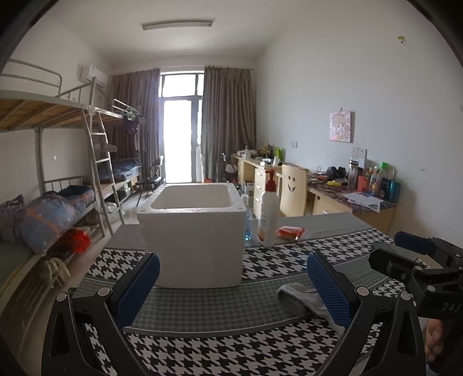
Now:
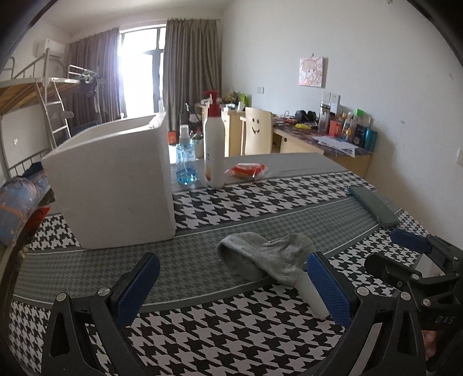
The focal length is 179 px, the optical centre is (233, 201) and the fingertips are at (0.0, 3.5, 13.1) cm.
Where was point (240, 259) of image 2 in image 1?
[292, 300]
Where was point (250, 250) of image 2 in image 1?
[299, 294]
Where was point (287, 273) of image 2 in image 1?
[323, 310]
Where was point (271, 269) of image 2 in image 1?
[313, 307]
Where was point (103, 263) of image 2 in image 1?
[178, 300]
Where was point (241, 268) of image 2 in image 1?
[291, 307]
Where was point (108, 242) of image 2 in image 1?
[185, 284]
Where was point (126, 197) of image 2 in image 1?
[212, 254]
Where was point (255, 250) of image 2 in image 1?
[301, 295]
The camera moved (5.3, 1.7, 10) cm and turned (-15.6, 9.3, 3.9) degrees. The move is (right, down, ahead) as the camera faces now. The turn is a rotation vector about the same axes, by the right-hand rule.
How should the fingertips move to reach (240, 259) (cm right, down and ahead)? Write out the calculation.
Same point in image 1: (292, 300)
Lens distortion: too large to triangulate
Depth by eye: about 19.7 cm
Right of the camera: about 0.8 cm
Down from the camera: about 6.6 cm
From the fingertips = (right, down, depth) - fingertips = (0.8, 6.6, 19.7) - (0.0, 3.5, 13.1) = (0.8, 3.1, 6.6) cm
Would the fingertips close on that exact spot? no
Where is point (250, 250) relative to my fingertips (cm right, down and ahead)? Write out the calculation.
Same point in image 1: (299, 294)
Lens distortion: too large to triangulate
Depth by eye: about 19.6 cm
Right of the camera = (x - centre x) * depth / focal length = (250 - 233) * 19.6 / 179 = 1.9 cm
Down from the camera = (y - centre y) * depth / focal length = (250 - 201) * 19.6 / 179 = 5.4 cm
From the fingertips = (right, down, depth) - fingertips = (1.9, 5.4, 19.6) - (0.0, 3.5, 13.1) = (1.9, 1.9, 6.5) cm
Would the fingertips close on that exact spot? no
